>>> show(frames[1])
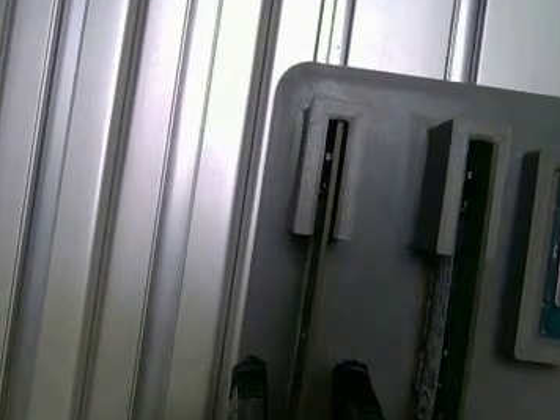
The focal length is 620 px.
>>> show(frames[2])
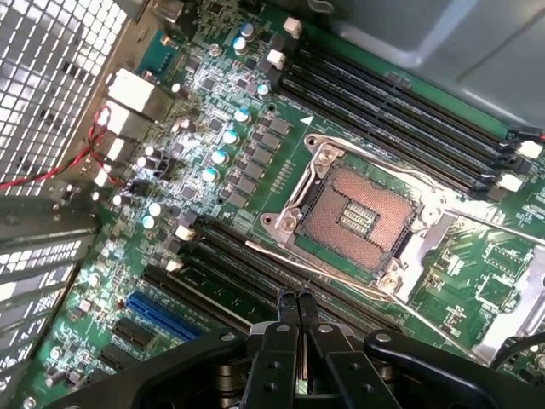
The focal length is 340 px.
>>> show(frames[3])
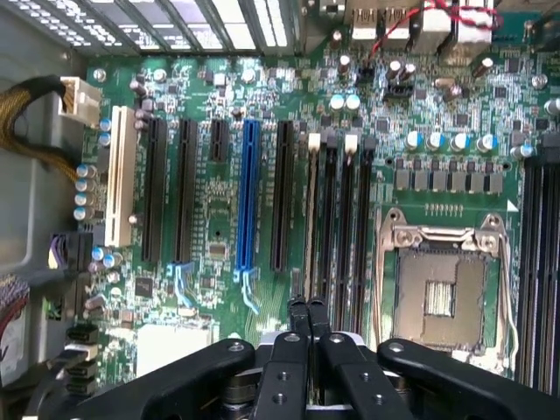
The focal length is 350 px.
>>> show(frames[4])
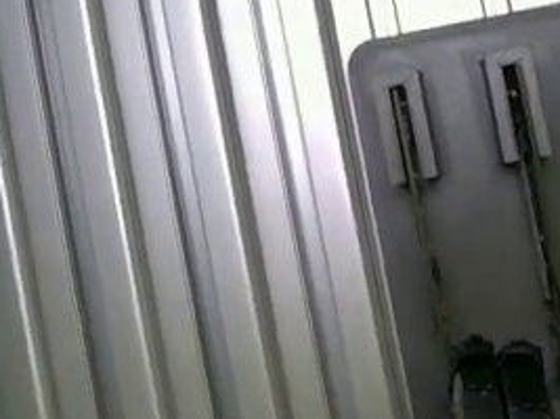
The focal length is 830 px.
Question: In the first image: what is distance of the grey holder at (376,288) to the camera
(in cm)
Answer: 17.9 centimetres

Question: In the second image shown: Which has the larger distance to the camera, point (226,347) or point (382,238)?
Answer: point (382,238)

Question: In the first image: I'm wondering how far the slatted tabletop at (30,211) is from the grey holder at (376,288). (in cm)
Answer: 10.5 centimetres

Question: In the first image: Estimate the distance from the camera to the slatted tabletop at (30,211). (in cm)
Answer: 18.2 centimetres

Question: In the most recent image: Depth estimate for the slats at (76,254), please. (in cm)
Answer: 30.9 centimetres

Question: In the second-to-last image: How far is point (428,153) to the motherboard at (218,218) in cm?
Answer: 13.3 centimetres

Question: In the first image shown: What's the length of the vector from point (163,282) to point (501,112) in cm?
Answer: 11.1 centimetres

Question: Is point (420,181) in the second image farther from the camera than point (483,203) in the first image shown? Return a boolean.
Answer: true

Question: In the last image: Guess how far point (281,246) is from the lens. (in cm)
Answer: 29.2 centimetres

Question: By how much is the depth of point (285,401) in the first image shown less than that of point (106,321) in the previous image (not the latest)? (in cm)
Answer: 4.7 centimetres

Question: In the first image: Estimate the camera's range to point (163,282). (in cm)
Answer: 18.5 centimetres

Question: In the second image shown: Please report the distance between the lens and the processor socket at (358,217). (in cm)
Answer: 20.3 centimetres

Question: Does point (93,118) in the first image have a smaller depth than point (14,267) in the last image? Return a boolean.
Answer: true

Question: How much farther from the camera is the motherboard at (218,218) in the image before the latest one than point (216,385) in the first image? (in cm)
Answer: 3.3 centimetres

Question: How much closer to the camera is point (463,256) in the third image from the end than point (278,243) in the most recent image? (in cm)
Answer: 9.4 centimetres

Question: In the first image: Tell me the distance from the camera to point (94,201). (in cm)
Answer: 18.2 centimetres

